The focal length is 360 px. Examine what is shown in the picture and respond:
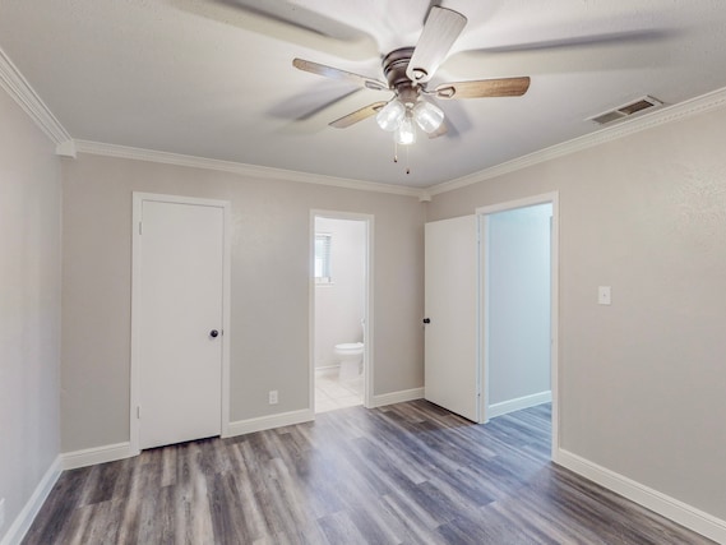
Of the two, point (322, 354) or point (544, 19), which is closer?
point (544, 19)

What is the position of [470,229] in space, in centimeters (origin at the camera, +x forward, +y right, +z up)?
(362, 106, 43)

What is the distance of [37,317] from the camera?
2.21m

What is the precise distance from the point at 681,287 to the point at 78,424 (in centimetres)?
415

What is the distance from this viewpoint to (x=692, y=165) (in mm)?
2128

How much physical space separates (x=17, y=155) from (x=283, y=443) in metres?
2.67

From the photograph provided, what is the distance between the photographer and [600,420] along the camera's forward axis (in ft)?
8.43

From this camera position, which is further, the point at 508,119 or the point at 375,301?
the point at 375,301

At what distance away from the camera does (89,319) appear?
2.71 meters

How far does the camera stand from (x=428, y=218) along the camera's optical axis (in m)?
4.28

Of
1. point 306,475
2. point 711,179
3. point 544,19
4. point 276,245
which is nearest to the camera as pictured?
point 544,19

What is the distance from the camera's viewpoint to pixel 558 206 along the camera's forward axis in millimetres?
2846

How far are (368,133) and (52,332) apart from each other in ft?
8.45

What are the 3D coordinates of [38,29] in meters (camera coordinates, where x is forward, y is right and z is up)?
(1.46, -1.32, 0.98)

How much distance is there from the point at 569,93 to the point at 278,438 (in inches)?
130

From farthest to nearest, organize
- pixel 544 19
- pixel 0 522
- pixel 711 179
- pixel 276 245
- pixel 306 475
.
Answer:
1. pixel 276 245
2. pixel 306 475
3. pixel 711 179
4. pixel 0 522
5. pixel 544 19

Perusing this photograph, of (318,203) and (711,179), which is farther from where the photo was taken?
(318,203)

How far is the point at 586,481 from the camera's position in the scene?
2575 mm

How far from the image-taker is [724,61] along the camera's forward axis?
1708mm

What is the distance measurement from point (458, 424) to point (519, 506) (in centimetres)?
123

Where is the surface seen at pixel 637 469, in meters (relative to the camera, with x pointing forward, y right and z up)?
(2.36, 1.75, -1.26)

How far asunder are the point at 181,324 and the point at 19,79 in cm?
188

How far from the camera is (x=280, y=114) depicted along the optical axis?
2.23 metres
